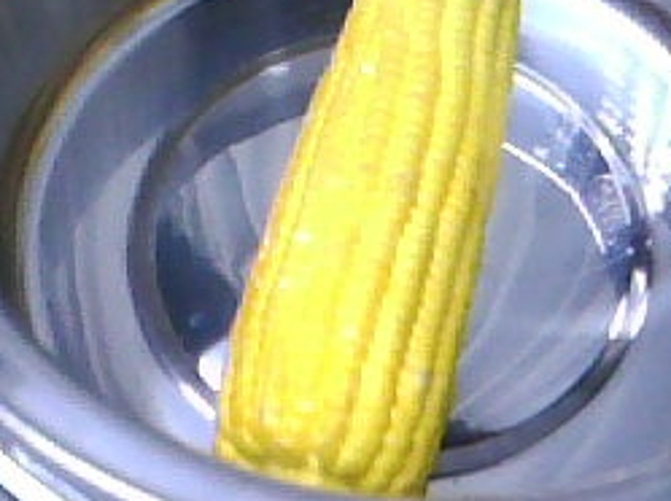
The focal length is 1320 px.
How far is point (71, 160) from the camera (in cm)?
34.5
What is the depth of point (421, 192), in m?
0.297
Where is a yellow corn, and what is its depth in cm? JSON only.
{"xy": [386, 200], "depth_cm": 29.5}
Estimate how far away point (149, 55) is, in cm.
35.6
